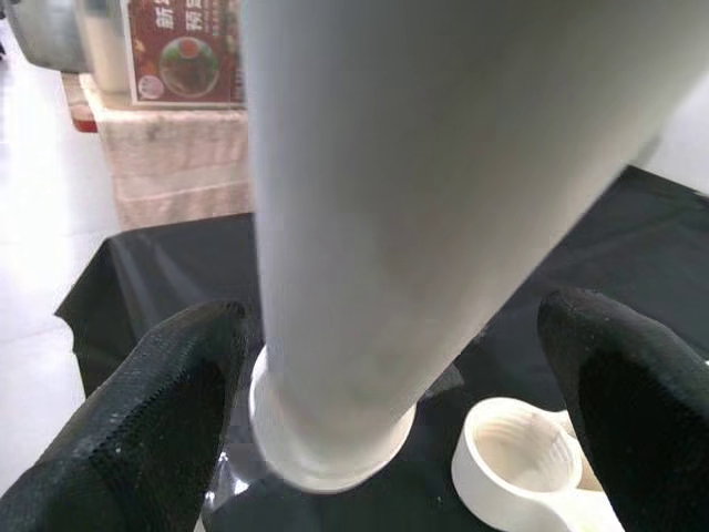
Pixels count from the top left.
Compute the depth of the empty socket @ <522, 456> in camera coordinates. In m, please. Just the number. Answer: 0.257
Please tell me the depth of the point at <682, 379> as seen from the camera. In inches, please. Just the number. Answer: 2.5
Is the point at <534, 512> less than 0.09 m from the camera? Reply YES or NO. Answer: NO.
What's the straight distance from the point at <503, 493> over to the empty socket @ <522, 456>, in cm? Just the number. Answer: 3.4
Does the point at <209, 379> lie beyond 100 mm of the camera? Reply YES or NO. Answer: NO.
